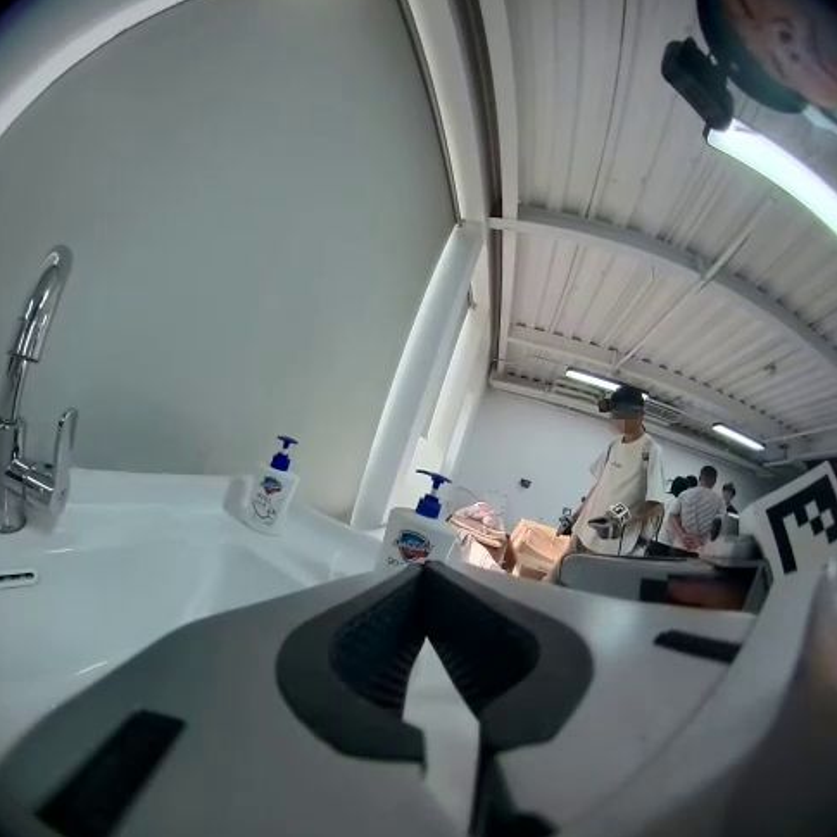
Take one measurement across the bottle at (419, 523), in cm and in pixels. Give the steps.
True span ~ 8.7 cm
Edge pixels: (389, 516), (456, 533)
Span in the image = sqrt((456 - 389)**2 + (533 - 516)**2) = 69 px
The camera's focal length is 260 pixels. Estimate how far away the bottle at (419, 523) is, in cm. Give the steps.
Distance from the camera = focal length * true span / span in the image = 260 * 8.7 / 69 = 32.8 cm
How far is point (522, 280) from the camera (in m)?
2.354
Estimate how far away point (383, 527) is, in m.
1.418
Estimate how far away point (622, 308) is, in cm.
213.3
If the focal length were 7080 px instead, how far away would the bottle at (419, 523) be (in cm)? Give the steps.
Distance from the camera = focal length * true span / span in the image = 7080 * 8.7 / 69 = 892.7 cm
